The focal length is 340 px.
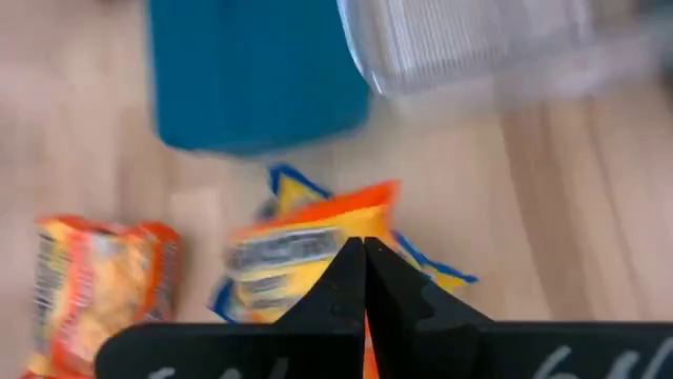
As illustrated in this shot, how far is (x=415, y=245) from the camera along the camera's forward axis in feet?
0.749

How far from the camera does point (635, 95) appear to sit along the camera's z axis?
20.9 cm

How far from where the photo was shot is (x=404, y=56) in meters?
0.246

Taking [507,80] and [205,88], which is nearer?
[507,80]

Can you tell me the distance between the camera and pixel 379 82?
0.244 metres

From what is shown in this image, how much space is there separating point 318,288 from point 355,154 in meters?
0.181

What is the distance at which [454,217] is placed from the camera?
0.738 ft

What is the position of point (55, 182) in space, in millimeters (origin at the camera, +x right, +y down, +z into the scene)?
(-252, -7, 303)

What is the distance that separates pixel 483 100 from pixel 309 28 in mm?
140

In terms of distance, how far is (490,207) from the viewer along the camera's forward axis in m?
0.221

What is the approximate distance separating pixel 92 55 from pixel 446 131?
0.323m

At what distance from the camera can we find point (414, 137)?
237 mm

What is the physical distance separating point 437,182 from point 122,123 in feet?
0.880

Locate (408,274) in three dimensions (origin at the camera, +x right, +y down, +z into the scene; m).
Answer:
(0.017, 0.019, 0.078)

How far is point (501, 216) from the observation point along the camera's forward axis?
21.9 cm

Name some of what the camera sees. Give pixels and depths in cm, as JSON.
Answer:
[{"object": "orange-and-yellow packet", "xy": [305, 247], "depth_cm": 17.7}]
